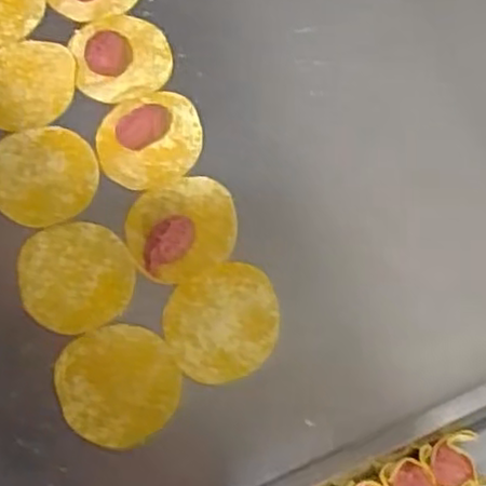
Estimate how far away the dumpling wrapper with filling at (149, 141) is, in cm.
59.5
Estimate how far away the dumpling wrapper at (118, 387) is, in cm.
53.0
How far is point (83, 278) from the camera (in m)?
0.557
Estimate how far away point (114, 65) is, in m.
0.607
